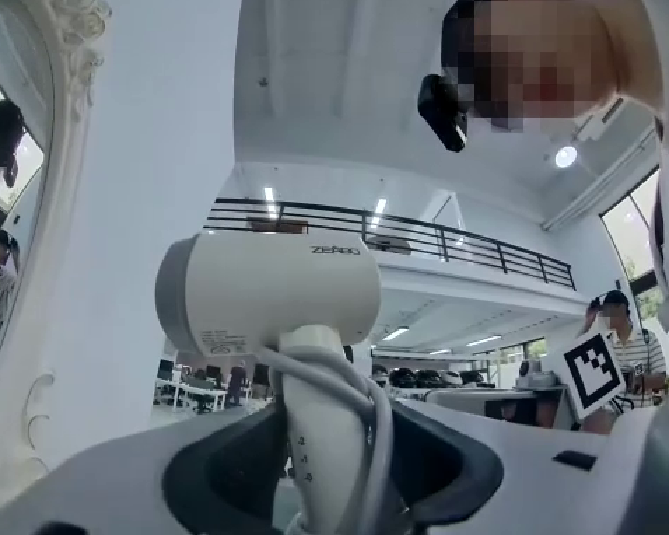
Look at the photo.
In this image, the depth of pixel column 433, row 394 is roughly 0.18 meters.
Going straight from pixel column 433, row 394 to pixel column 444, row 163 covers 5.21 meters.
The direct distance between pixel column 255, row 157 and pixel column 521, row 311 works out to 5.90 meters.
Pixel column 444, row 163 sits 4.18 meters from the camera.
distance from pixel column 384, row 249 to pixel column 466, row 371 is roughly 2.22 meters
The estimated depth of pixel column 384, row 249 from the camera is 3.23 meters.
